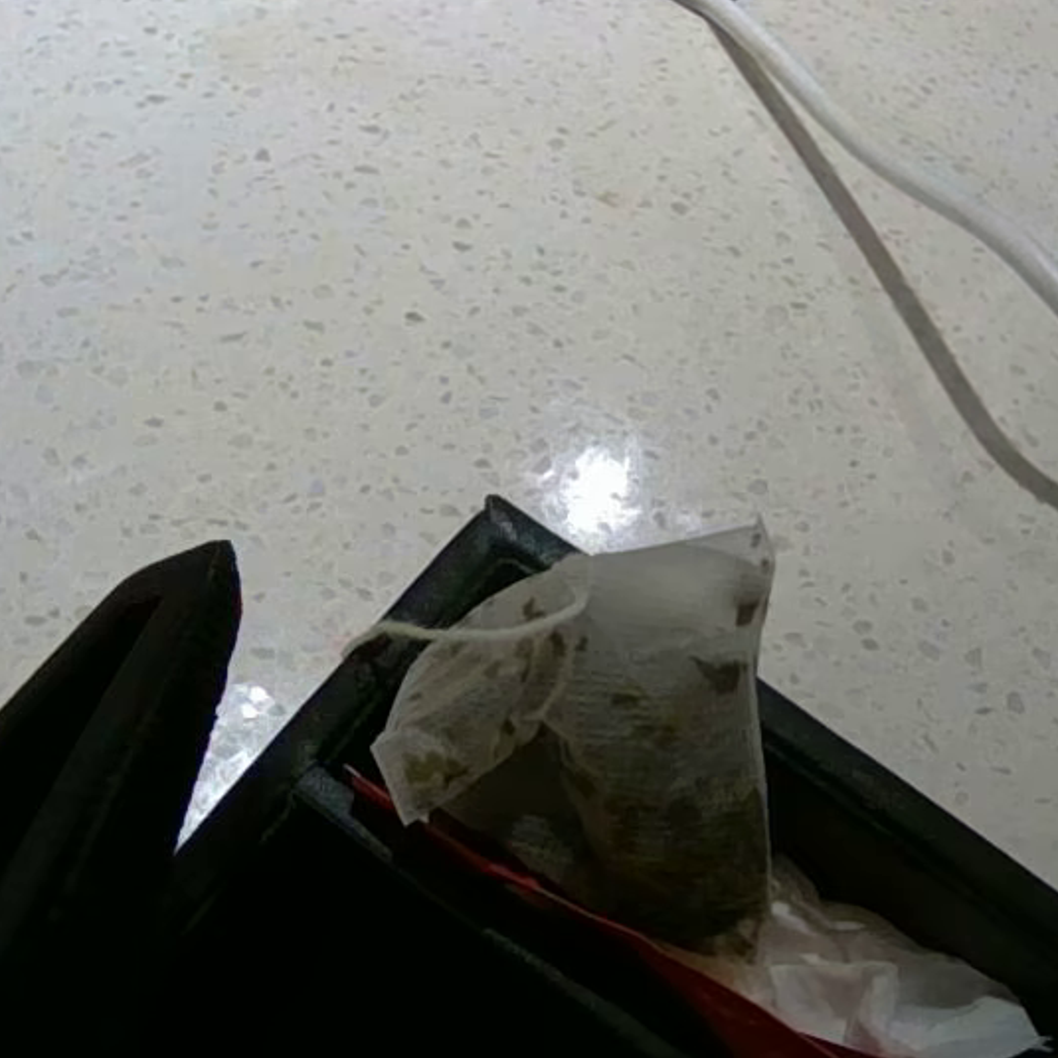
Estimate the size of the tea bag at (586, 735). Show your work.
True span ≈ 3.8 cm
Endpoints: (384, 733), (760, 738)
Span in the image = √((760 − 384)² + (738 − 733)²) = 376 px
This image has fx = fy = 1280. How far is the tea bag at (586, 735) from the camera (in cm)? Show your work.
Depth = focal length × true span / span in the image = 1280 × 3.8 / 376 = 12.9 cm
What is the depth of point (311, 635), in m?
0.24
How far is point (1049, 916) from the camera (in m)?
0.14
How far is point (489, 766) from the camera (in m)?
0.13
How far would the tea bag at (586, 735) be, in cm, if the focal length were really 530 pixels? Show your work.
Depth = focal length × true span / span in the image = 530 × 3.8 / 376 = 5.4 cm
